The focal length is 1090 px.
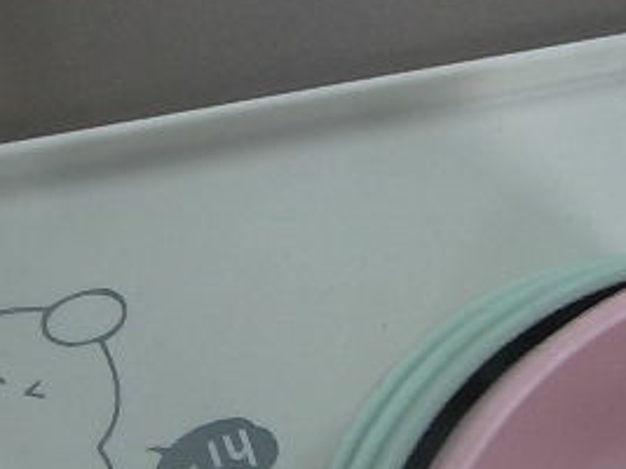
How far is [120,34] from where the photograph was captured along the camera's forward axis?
0.260 metres

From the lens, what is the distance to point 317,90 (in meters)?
0.262

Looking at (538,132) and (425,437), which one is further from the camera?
(538,132)

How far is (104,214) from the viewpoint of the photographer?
0.839 ft

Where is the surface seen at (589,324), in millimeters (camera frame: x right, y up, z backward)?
(46, -15, -185)

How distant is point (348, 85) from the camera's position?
0.263 meters

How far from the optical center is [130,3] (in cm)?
26.1

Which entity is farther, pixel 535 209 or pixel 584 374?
pixel 535 209

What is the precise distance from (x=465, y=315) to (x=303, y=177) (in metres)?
0.051

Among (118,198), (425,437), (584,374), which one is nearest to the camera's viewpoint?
(584,374)

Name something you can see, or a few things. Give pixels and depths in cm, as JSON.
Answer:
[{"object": "green bowl", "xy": [373, 444], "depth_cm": 25.0}]

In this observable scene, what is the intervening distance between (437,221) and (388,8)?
2.17 inches

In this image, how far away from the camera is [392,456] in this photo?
0.745 feet

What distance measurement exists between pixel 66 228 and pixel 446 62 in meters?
0.102

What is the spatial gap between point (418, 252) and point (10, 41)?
11.0cm

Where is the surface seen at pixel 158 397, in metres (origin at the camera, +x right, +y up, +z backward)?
(-0.036, -0.037, -0.255)

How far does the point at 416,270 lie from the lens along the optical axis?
26.7 centimetres

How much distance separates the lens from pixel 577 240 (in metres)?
0.274
